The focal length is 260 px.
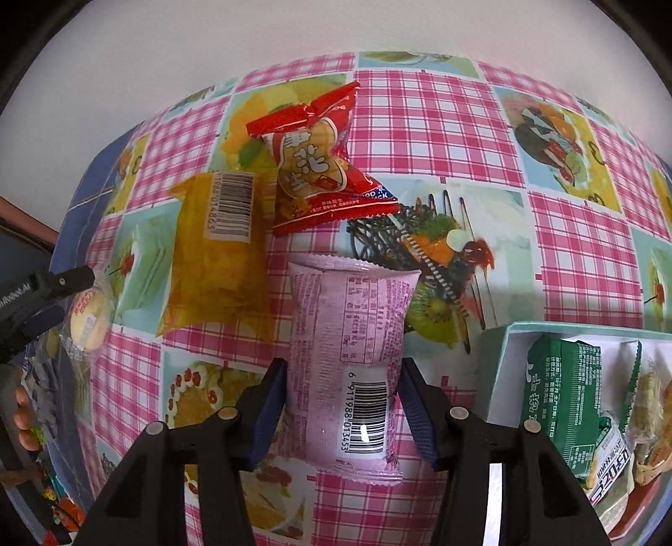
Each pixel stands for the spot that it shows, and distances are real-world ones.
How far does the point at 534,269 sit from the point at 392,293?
9.9 cm

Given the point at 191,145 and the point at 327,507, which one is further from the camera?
the point at 191,145

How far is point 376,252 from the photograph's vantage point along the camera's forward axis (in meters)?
0.14

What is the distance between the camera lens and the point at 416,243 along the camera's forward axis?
0.448 feet

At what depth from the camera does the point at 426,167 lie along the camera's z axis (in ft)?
0.47

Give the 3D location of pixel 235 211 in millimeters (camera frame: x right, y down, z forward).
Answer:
(-52, -42, 117)

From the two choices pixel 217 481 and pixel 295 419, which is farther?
pixel 295 419

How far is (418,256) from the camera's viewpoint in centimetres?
13.5

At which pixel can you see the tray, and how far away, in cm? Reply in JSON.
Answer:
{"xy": [500, 366], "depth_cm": 8.7}

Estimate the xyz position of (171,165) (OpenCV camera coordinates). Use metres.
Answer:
(-0.168, -0.130, 0.192)

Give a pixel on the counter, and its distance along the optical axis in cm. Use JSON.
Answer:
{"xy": [441, 126], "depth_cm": 14.6}

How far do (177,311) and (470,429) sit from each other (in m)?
0.14

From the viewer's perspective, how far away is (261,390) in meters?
0.09

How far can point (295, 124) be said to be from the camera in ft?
0.39

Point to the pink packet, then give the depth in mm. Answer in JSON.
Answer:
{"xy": [350, 357], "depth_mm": 92}

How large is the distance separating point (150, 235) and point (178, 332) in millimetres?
100

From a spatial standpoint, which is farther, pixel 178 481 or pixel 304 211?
pixel 304 211

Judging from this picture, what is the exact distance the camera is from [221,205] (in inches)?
4.46

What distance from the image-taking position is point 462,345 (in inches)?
4.76

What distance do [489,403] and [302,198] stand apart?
131mm
